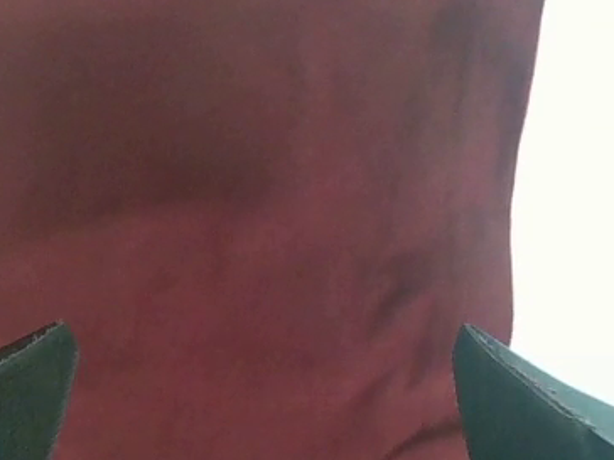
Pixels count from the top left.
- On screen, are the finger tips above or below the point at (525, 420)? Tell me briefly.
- The finger tips appear above the point at (525, 420) in the image.
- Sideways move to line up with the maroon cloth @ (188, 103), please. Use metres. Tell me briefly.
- I'd say 0.021 m left.
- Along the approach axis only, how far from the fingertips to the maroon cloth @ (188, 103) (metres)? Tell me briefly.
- 0.061 m forward.
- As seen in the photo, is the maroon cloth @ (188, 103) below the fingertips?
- No.
